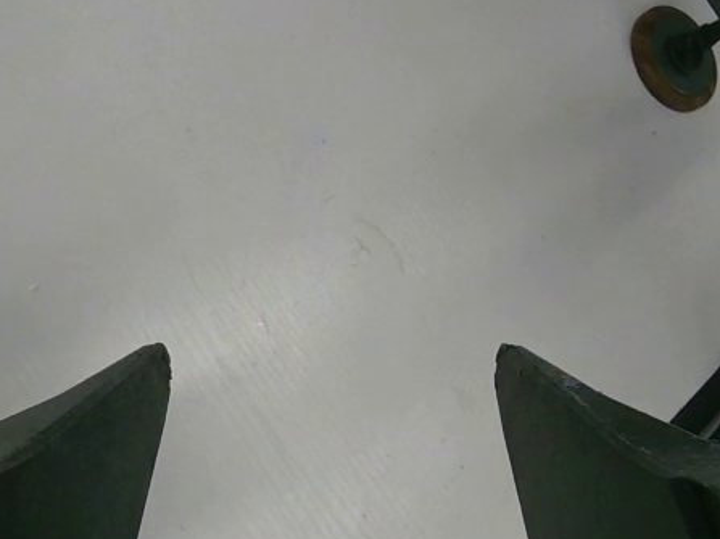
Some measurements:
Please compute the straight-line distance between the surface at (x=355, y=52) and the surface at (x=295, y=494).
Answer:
27.9 centimetres
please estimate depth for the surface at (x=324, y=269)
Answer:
37.9 centimetres
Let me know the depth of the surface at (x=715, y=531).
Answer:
6.4 centimetres
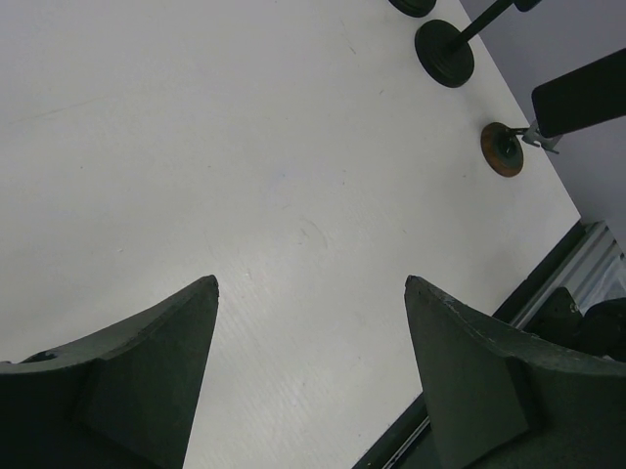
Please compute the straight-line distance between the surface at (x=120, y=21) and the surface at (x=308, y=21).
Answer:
23.0 centimetres
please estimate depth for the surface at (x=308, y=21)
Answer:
50.2 centimetres
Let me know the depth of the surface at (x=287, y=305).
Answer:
40.1 centimetres
